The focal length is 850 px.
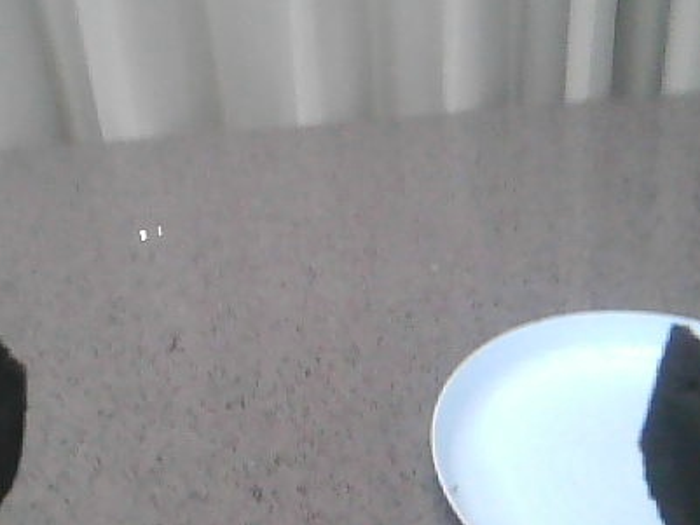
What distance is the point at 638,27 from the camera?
738mm

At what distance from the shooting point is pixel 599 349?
1.442ft

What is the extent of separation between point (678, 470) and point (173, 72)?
68.2 cm

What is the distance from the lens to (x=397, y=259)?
541mm

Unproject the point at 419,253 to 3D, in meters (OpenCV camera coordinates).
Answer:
(0.044, -0.006, 0.545)

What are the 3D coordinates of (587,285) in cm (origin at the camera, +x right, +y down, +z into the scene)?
(13.8, 1.3, 50.2)

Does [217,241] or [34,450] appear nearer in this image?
[34,450]

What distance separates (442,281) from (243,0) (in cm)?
32.7

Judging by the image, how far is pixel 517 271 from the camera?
51.9cm

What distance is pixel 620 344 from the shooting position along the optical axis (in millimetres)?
439

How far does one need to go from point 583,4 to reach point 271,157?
0.957 ft

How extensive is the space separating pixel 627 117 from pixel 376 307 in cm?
32.8

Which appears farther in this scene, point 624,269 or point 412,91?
point 412,91

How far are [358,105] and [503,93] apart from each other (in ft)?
0.425

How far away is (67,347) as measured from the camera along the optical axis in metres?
0.487

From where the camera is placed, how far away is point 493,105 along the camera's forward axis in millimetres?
756

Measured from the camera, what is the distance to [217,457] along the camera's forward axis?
15.92 inches

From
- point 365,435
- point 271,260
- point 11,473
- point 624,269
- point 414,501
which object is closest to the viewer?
point 11,473

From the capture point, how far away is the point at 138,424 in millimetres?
428

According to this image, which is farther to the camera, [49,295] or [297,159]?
[297,159]

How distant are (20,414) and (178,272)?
452mm

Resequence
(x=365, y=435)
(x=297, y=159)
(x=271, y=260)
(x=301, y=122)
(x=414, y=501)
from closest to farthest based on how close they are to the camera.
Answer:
(x=414, y=501), (x=365, y=435), (x=271, y=260), (x=297, y=159), (x=301, y=122)

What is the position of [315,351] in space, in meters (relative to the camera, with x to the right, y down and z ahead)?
(-0.019, 0.048, 0.466)
